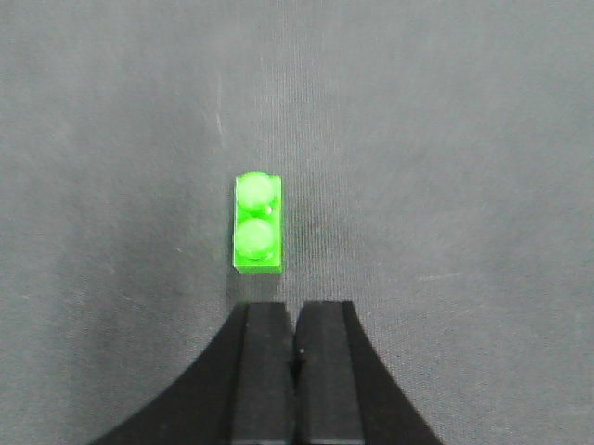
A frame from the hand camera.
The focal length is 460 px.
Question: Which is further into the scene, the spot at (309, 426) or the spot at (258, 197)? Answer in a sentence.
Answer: The spot at (258, 197) is deeper.

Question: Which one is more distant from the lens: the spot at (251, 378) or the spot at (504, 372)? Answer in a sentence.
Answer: The spot at (504, 372) is deeper.

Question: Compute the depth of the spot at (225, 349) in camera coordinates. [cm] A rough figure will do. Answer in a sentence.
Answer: I'd estimate 9 centimetres.

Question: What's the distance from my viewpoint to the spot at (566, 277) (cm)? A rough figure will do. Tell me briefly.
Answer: Looks like 32 centimetres.

